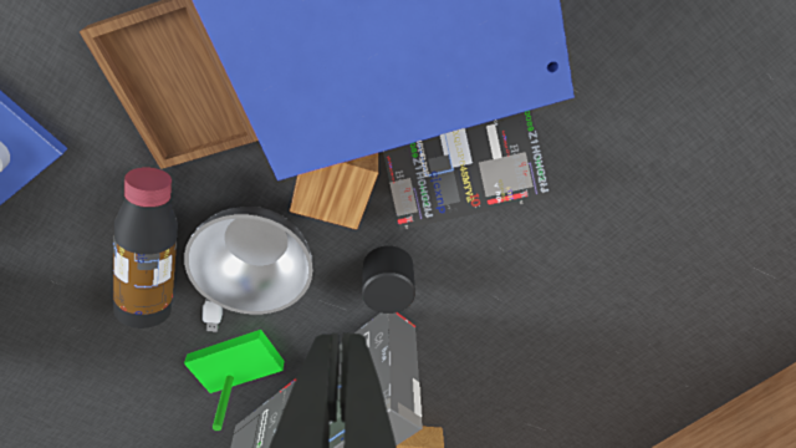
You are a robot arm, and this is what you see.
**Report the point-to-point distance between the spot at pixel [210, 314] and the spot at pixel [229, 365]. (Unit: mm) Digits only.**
61

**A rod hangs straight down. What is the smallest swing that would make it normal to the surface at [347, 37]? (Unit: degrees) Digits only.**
0

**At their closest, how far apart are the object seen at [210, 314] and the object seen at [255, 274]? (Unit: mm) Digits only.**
29

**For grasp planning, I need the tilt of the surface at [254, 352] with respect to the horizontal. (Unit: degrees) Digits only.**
0

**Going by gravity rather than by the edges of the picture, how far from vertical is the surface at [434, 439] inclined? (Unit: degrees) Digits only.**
0

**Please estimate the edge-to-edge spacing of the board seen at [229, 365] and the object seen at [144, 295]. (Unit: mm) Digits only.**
62

